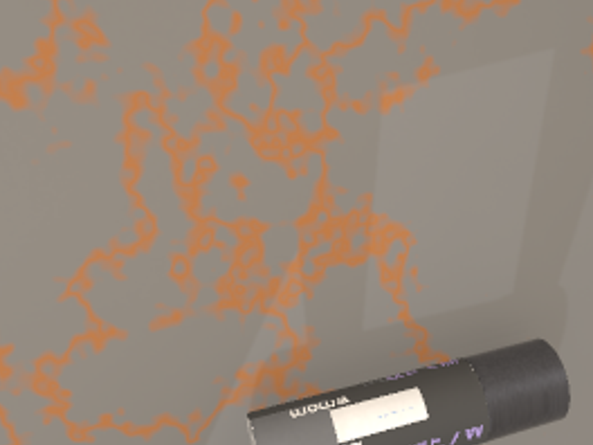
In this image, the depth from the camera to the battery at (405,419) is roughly 10.3 cm.
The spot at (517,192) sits 11.3 cm from the camera.
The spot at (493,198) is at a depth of 11.3 cm.
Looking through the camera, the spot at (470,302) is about 11.6 cm away.
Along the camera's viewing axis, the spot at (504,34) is 10.8 cm out.
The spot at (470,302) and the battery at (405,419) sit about 2.4 cm from each other.
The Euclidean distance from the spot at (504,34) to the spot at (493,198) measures 2.5 cm.
